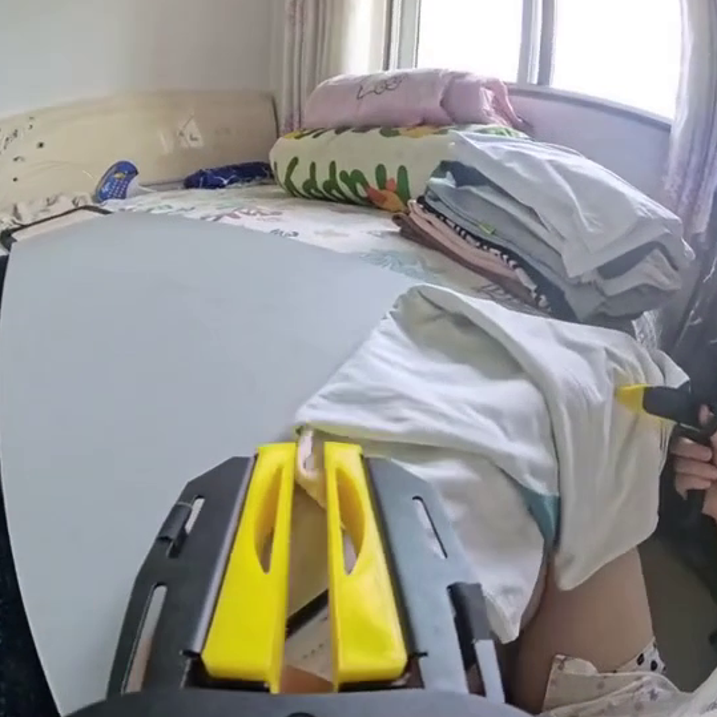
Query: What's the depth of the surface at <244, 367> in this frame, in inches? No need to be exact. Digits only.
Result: 20
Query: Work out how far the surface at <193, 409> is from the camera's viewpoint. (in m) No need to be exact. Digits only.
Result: 0.43
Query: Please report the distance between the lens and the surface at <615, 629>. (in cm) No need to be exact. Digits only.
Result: 69
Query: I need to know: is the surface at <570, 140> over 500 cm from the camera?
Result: no
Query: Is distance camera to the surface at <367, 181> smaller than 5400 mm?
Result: yes
